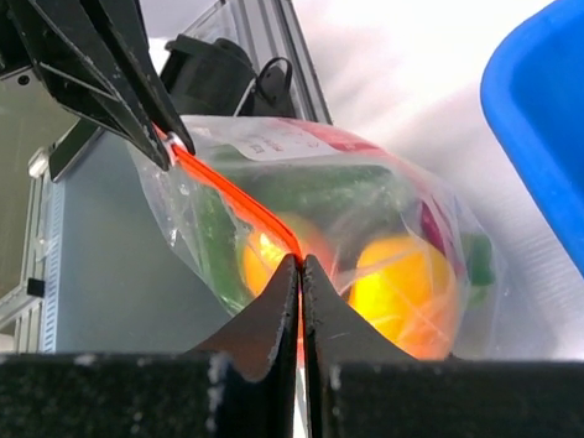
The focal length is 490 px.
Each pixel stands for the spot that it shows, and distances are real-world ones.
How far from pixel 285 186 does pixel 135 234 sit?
1.523 feet

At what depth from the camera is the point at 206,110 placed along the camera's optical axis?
0.424 m

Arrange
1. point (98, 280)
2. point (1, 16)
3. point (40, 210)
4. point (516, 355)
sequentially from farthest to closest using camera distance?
1. point (40, 210)
2. point (98, 280)
3. point (516, 355)
4. point (1, 16)

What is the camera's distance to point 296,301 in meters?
0.127

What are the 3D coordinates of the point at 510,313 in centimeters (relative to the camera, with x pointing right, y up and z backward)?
(15.1, -6.6, -32.9)

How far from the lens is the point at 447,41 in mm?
447

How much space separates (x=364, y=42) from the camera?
0.515 metres

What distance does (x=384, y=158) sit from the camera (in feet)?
0.853

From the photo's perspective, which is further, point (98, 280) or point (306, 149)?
point (98, 280)

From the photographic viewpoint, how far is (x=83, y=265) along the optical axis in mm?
704

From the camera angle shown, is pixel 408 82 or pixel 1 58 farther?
pixel 408 82

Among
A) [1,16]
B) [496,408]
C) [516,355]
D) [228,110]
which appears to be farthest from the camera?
[228,110]

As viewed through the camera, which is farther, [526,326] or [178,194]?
[526,326]

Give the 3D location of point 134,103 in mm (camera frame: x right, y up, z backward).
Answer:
(-73, 53, -226)

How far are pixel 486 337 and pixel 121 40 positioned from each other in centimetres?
28.1

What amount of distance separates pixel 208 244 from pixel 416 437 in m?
0.218

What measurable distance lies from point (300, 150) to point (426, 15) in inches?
11.70

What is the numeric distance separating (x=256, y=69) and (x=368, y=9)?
6.10 inches

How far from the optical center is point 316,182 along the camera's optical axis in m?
0.238

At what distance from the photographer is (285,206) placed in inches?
8.95

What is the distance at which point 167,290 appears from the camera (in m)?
0.566

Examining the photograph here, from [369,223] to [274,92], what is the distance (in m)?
0.344

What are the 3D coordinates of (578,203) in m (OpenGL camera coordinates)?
(0.128, 0.007, -0.213)
